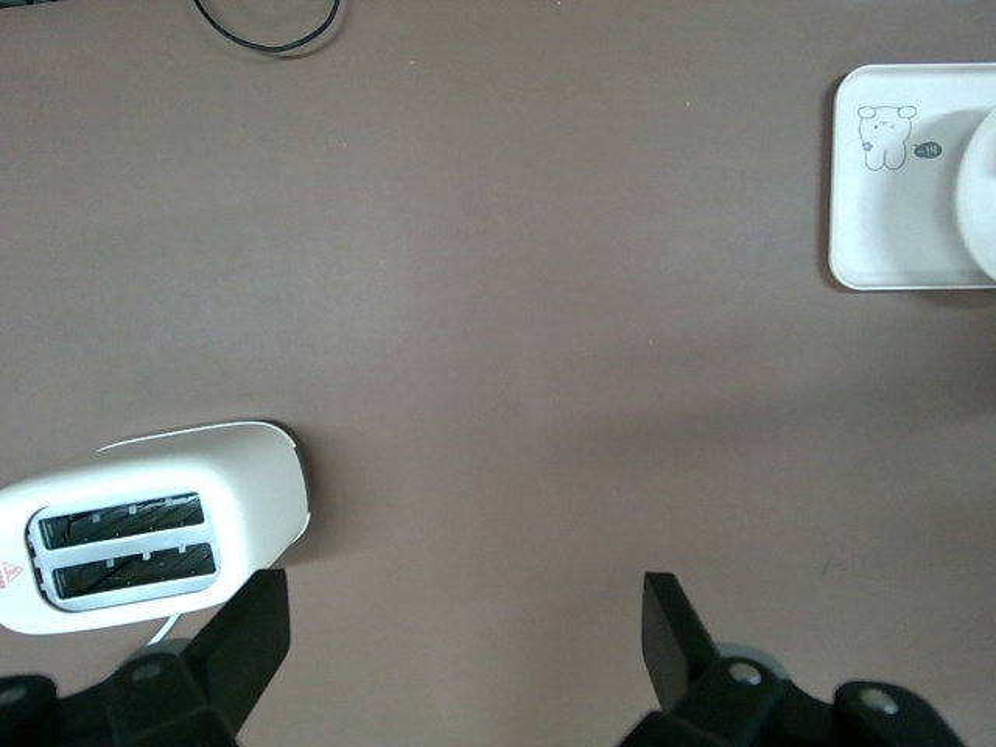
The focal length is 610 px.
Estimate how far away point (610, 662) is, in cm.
65.8
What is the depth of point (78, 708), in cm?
10.4
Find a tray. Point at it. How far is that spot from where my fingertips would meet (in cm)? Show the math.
Where the fingertips would meet: pixel (465, 608), depth: about 16.4 cm
Tray: pixel (908, 120), depth: about 60.1 cm
Ahead = object depth - fingertip depth = 60.1 - 16.4 = 43.7 cm
Right of the fingertips: about 41.8 cm
Down from the fingertips: about -32.3 cm
Straight-line distance = sqrt(ahead^2 + right^2 + down^2) = sqrt(43.7^2 + 41.8^2 + (-32.3)^2) = 68.6 cm
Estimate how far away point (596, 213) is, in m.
0.609
